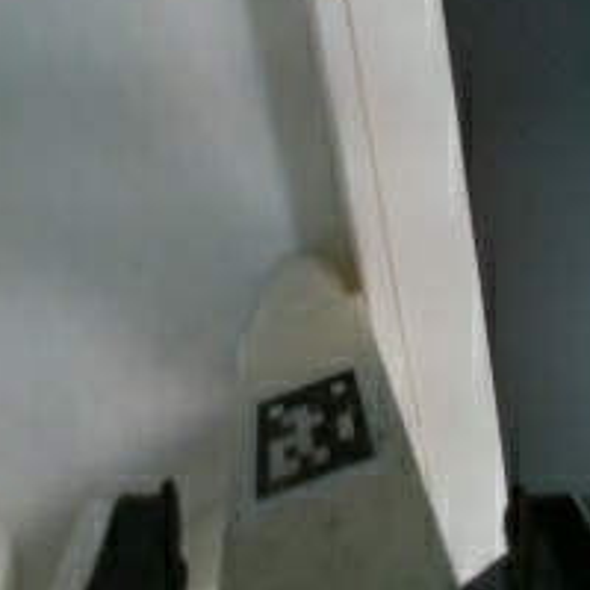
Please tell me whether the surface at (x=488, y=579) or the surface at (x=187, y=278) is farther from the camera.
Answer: The surface at (x=488, y=579).
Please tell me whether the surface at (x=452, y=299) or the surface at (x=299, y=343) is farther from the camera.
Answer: The surface at (x=452, y=299).
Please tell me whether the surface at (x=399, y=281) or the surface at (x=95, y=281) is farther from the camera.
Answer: The surface at (x=95, y=281).
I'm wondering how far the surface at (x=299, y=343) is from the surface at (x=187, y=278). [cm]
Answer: 5.4 cm.
